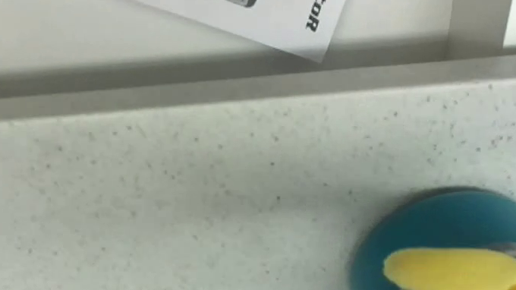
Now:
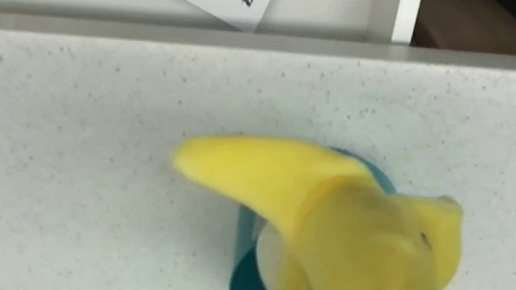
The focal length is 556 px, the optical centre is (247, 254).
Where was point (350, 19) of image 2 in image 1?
[428, 25]
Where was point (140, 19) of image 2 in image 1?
[189, 62]
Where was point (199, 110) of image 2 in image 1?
[295, 169]
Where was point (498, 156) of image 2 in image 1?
out of view
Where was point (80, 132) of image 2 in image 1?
[157, 214]
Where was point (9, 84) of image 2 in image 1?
[71, 174]
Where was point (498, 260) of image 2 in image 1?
out of view
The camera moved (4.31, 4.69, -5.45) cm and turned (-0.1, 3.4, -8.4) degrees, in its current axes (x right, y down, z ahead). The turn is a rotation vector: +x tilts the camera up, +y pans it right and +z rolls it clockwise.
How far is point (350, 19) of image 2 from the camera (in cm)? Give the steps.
In image 1: (428, 25)
Lens distortion: small
Without the rotation = (428, 25) rotated by (0.1, -3.4, 8.4) degrees = (423, 54)
Disparity in x = 423 - 350 = 73 px
Pixels from centre = 423 - 247 = 176 px
Depth = (focal length * move right - pixels from centre * move ahead) / disparity = (556 * 4.31 - 176 * (-5.45)) / 73 = (2396.36 - (-959.2)) / 73 = 3355.56 / 73 = 46.0 cm
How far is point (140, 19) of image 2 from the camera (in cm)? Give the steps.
In image 1: (189, 62)
Lens distortion: small
Without the rotation = (189, 62) rotated by (0.1, -3.4, 8.4) degrees = (185, 51)
Disparity in x = 185 - 140 = 45 px
Pixels from centre = 185 - 247 = -62 px
Depth = (focal length * move right - pixels from centre * move ahead) / disparity = (556 * 4.31 - (-62) * (-5.45)) / 45 = (2396.36 - 337.9) / 45 = 2058.46 / 45 = 45.7 cm
